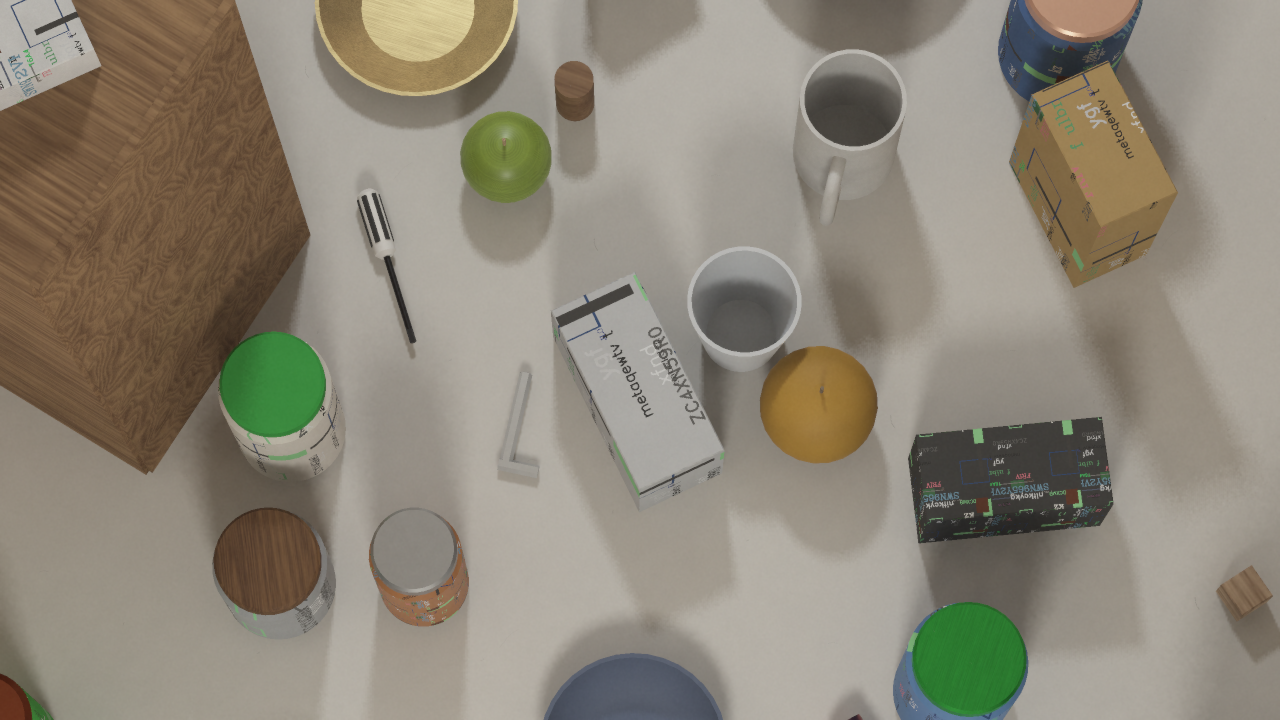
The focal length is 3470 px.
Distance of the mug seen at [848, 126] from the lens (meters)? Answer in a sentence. The mug seen at [848, 126] sits about 2.48 meters away.
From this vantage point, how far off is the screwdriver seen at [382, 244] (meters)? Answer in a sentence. It's 2.44 meters away.
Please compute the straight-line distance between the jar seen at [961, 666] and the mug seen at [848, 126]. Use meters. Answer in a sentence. It's about 0.44 meters.
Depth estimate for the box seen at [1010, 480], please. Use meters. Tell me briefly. 2.34 meters, roughly.
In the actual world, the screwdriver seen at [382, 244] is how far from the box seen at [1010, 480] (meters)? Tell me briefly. Approximately 0.47 meters.
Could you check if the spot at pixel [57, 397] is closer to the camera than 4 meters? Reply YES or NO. YES
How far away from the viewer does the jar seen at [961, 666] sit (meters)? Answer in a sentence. It's roughly 2.24 meters from the lens.
